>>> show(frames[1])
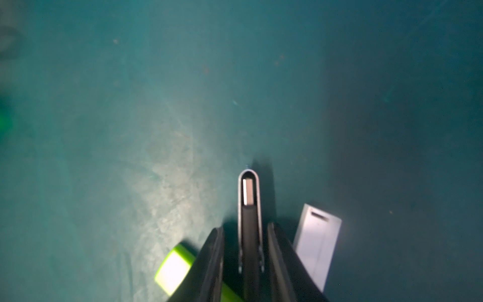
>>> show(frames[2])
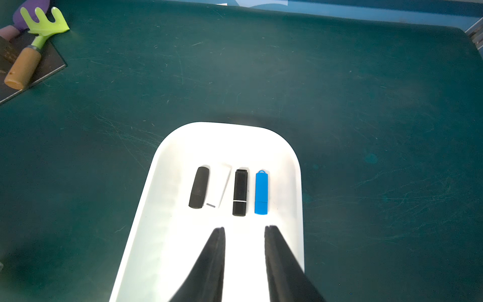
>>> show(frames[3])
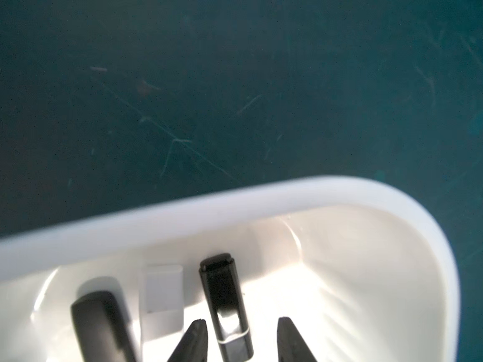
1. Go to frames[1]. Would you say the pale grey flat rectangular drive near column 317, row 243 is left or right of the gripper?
Right.
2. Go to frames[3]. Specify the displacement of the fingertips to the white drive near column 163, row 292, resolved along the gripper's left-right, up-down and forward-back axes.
Left 3.7 centimeters, up 0.7 centimeters, forward 0.5 centimeters.
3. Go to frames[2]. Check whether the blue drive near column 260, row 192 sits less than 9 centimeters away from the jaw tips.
No.
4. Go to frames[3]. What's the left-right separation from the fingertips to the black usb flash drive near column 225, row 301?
Left 1.0 centimeters.
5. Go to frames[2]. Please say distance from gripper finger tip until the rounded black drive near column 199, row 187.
Around 15.3 centimeters.
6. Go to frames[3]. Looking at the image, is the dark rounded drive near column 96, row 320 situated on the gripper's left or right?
Left.
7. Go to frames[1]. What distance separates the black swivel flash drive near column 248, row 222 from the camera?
Around 9.1 centimeters.
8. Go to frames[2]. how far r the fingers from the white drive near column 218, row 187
Around 15.1 centimeters.
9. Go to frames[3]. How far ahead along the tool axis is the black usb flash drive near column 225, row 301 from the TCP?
Around 0.8 centimeters.
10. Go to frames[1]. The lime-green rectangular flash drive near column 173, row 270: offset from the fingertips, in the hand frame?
Left 3.6 centimeters, down 0.7 centimeters, back 1.1 centimeters.
